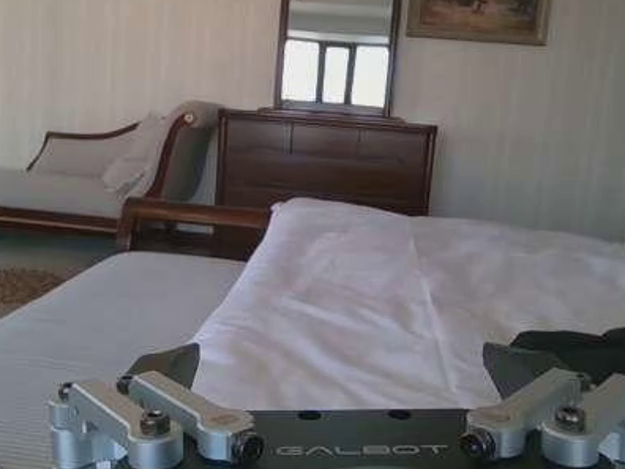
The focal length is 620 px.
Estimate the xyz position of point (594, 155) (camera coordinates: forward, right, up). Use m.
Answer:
(3.663, 1.665, 0.468)

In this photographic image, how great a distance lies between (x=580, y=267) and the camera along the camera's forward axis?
1262mm

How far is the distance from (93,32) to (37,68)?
43.2 cm

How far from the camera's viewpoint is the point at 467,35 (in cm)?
358.9

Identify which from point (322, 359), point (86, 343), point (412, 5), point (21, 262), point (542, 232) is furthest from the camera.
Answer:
point (412, 5)

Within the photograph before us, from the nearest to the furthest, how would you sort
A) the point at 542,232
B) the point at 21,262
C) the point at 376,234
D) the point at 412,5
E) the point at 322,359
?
1. the point at 322,359
2. the point at 376,234
3. the point at 542,232
4. the point at 21,262
5. the point at 412,5

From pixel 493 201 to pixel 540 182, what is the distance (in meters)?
0.298

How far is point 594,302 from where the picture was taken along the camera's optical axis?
1016mm

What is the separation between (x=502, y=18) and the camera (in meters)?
3.557

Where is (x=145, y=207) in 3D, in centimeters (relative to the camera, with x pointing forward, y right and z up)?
(188.8, -50.6, 8.2)

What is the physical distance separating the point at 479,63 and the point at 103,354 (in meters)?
3.112

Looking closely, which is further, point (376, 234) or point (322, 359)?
point (376, 234)

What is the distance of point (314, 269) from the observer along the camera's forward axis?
3.625ft

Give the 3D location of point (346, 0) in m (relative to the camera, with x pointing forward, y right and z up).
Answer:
(3.571, 0.197, 1.359)

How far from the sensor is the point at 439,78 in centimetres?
365.0

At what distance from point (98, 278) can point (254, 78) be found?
244.4 centimetres

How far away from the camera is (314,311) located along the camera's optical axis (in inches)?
33.17

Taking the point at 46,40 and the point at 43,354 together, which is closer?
the point at 43,354

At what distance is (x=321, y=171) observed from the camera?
130.48 inches

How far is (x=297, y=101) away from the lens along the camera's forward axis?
12.143 ft

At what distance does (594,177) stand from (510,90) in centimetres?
72.1

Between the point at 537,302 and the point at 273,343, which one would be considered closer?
the point at 273,343

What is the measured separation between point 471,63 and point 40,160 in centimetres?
266.7
